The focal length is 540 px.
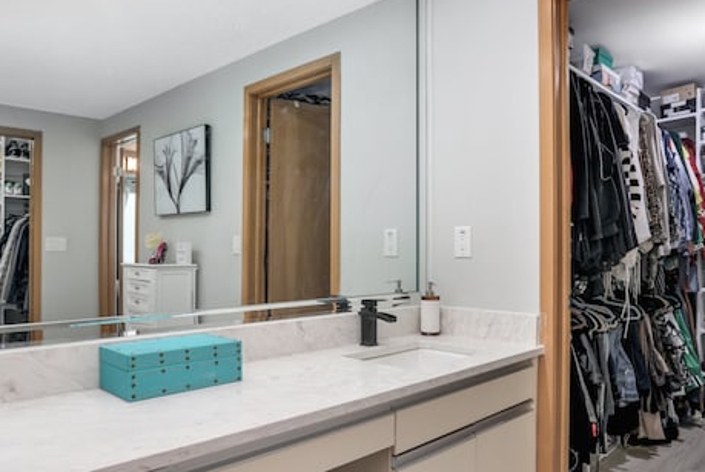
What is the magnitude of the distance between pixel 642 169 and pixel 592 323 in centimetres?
106

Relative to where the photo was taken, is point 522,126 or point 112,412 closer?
point 112,412

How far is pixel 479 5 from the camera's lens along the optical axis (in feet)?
7.22

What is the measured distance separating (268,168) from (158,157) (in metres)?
0.41

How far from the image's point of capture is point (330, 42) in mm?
2115

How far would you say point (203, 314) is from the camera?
1.64 meters

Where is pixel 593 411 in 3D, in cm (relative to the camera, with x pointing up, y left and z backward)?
(-79, -108, -237)

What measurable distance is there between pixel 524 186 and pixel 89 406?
1597 mm

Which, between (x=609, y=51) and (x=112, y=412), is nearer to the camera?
(x=112, y=412)

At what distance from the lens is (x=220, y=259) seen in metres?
1.74

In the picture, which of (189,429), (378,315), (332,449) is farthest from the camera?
(378,315)

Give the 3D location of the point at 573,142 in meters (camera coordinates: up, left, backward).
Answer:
(0.42, -1.00, -2.42)

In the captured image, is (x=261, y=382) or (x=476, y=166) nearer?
(x=261, y=382)

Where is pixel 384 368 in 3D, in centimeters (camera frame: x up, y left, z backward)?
(-41, -10, -164)

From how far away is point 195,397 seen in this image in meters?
1.28

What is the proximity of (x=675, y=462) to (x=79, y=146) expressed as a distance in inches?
126

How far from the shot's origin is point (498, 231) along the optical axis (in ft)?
6.93

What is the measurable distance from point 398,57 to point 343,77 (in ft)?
1.03

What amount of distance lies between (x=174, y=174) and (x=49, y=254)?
1.41 feet

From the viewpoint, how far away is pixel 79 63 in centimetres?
145

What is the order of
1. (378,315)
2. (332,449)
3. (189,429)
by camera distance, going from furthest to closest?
1. (378,315)
2. (332,449)
3. (189,429)

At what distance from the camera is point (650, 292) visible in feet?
11.4

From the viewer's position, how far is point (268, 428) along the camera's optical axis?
1094mm
